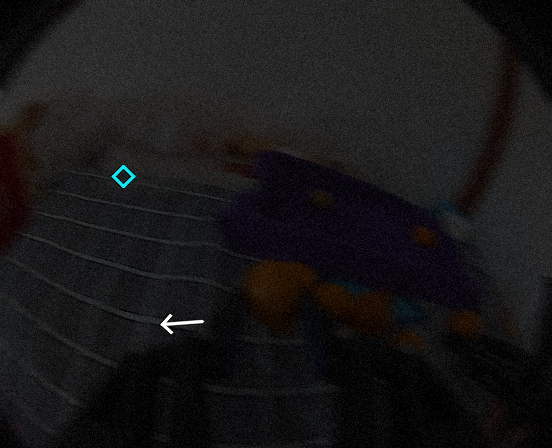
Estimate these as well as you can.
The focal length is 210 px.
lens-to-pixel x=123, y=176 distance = 0.212 m
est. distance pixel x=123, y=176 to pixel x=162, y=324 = 0.201 m
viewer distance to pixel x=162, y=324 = 0.119 m
